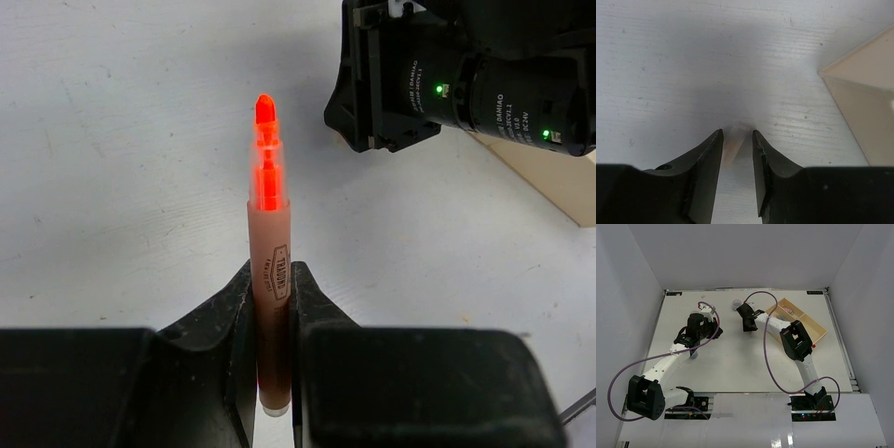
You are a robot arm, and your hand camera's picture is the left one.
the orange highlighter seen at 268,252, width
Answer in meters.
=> 0.011 m
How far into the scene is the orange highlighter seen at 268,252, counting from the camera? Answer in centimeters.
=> 9.6 cm
